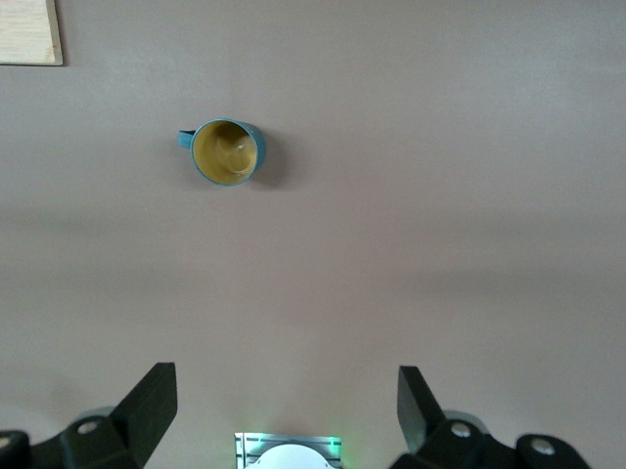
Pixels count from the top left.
Straight-line range from the fingertips to the handle: 392 mm.
In this image, the depth of the cup is roughly 548 mm.
Depth aside, aligning with the cup needs a move of 113 mm to the left and 143 mm up.
